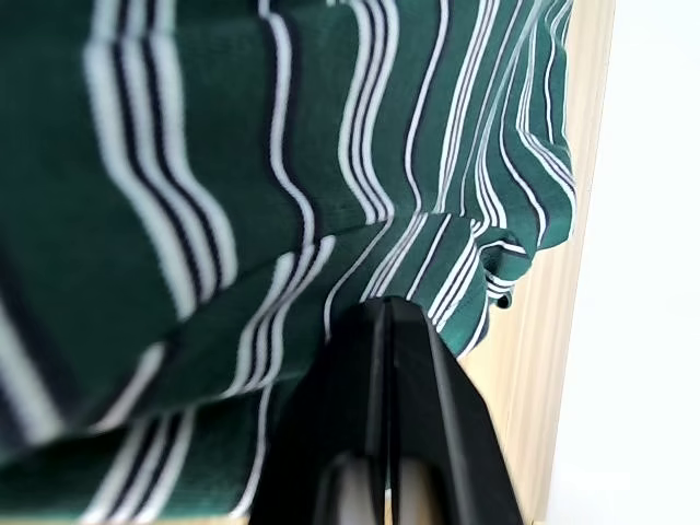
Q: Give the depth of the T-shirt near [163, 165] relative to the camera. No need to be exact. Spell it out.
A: Five centimetres
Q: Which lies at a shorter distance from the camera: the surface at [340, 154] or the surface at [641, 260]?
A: The surface at [340, 154]
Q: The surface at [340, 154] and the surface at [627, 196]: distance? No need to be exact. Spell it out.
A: Sixty-seven centimetres
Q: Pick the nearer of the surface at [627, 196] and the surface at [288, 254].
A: The surface at [288, 254]
